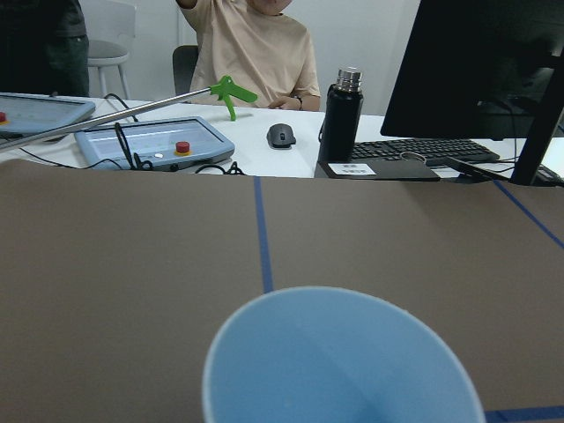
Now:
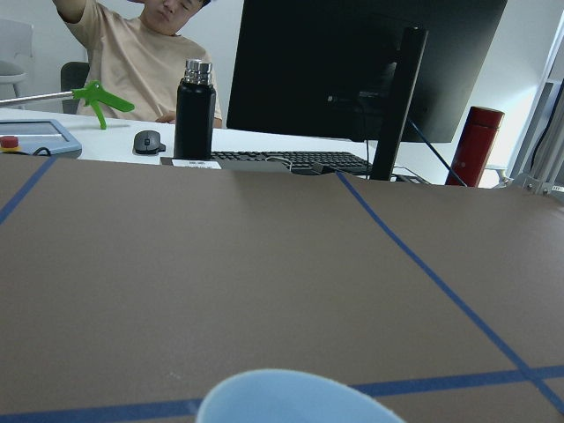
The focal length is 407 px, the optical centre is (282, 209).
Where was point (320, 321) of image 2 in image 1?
[554, 347]
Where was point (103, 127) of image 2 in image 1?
[233, 118]
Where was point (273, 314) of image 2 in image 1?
[515, 340]
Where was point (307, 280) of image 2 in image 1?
[525, 306]
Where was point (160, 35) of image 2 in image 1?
[265, 16]
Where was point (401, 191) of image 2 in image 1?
[556, 199]
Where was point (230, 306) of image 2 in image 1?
[479, 332]
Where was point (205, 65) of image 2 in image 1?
[356, 74]
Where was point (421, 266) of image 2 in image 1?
out of view
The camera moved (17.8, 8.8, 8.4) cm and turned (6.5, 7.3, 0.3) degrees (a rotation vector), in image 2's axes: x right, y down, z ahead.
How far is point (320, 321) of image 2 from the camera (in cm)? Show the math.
Match in image 1: (554, 347)
Lens distortion: small
With the camera's turn undone = (554, 347) rotated by (-6.5, -7.3, -0.3) degrees = (495, 387)
Parallax in x = 495 − 320 = 175 px
Pixels from centre = 495 − 282 = 213 px
Depth = (focal length × move right − pixels from centre × move ahead) ÷ parallax = (407 × 17.8 − 213 × 8.4) ÷ 175 = (7244.6 − 1789.2) ÷ 175 = 5455.4 ÷ 175 = 31.2 cm
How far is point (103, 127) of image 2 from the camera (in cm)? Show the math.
Match in image 1: (233, 118)
Lens distortion: small
With the camera's turn undone = (233, 118) rotated by (-6.5, -7.3, -0.3) degrees = (180, 164)
Parallax in x = 180 − 103 = 77 px
Pixels from centre = 180 − 282 = -102 px
Depth = (focal length × move right − pixels from centre × move ahead) ÷ parallax = (407 × 17.8 − (-102) × 8.4) ÷ 77 = (7244.6 − (-856.8)) ÷ 77 = 8101.4 ÷ 77 = 105.2 cm
